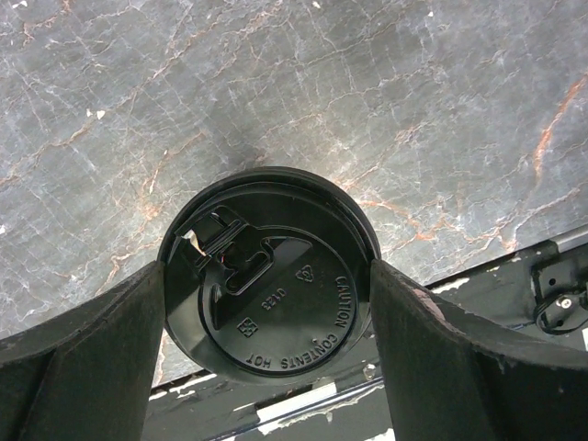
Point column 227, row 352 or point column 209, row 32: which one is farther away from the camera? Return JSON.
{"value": "point column 209, row 32"}
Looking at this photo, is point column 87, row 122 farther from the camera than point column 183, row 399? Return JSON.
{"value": false}
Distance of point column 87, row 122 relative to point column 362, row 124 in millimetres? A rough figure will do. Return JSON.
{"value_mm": 191}
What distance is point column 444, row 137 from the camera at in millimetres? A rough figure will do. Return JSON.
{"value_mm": 299}
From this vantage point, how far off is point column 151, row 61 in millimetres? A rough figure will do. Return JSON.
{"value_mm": 259}
